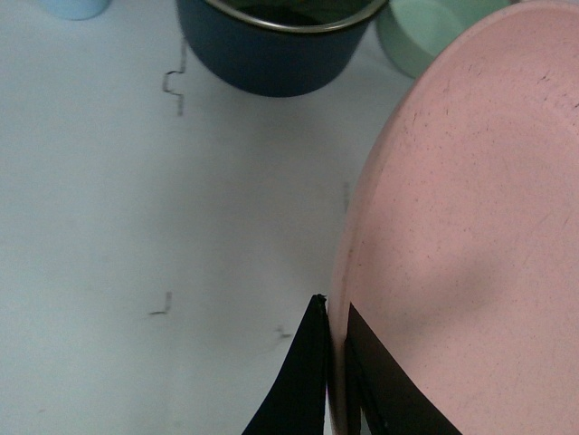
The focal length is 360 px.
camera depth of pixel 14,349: 23.8 centimeters
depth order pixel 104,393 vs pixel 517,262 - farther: pixel 104,393
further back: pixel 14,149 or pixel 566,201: pixel 14,149
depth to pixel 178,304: 26.1 centimeters
